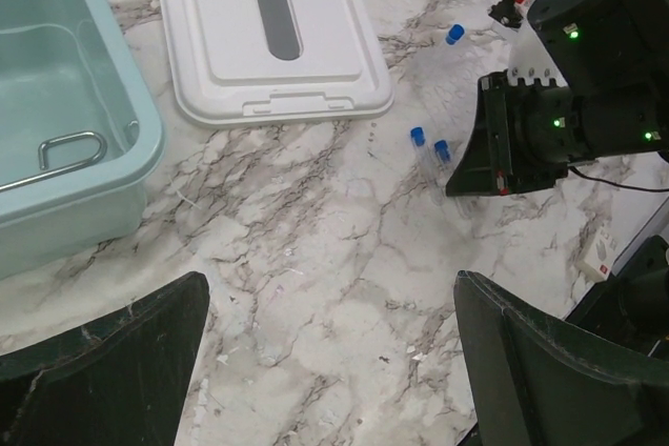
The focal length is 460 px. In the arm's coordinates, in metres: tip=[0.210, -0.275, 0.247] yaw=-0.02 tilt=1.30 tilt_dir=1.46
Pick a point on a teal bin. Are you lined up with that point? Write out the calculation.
Teal bin: pixel (24, 76)
Going straight down, the gripper lands at: (255, 365)
Error right in the picture ≈ -0.207 m
Error up in the picture ≈ 0.222 m
Picture right, in the arm's axes = (cos(yaw), sin(yaw)) = (cos(-0.02), sin(-0.02)) = (1.000, -0.020)
Picture up, in the arm's axes = (-sin(yaw), cos(yaw)) = (0.020, 1.000)
Move = error right × picture right + error up × picture up = -0.207 × (1.000, -0.020) + 0.222 × (0.020, 1.000) = (-0.203, 0.226) m
Target = tip + move = (0.210, -0.275) + (-0.203, 0.226) = (0.007, -0.049) m
Distance to move = √((-0.203)² + 0.226²) = 0.304 m
Lined up (within 0.02 m)? 0.304 ≥ 0.02, so no
